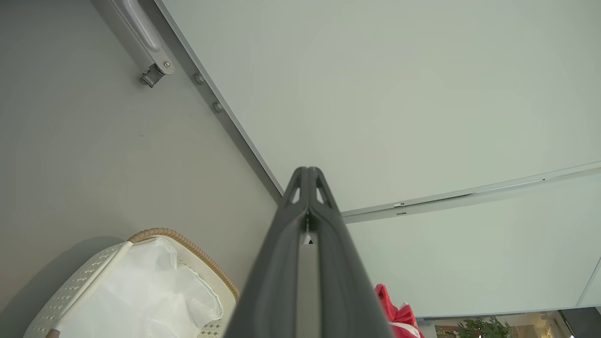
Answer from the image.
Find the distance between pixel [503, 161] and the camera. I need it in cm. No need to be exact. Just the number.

72

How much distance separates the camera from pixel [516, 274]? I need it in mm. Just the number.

1038

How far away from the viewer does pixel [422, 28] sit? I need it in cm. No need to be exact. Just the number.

54

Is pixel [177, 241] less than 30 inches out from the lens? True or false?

true

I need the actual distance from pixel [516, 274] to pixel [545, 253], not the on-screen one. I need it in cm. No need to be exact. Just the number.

18

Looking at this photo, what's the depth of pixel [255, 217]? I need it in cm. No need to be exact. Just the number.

88

